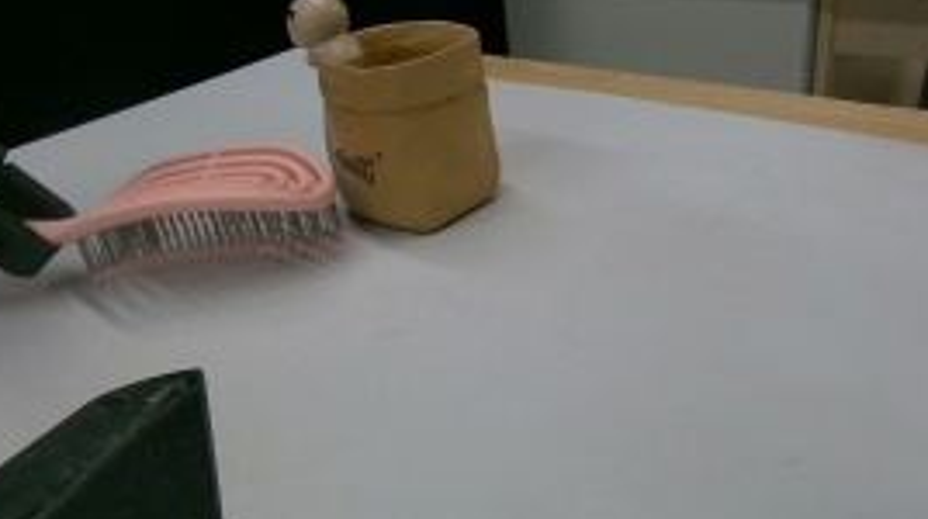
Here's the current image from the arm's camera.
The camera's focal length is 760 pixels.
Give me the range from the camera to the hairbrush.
About 12.5 in
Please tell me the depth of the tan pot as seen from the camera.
About 12.2 in
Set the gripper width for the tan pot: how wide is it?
About 2.9 in
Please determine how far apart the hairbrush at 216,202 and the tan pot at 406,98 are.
About 3.6 in
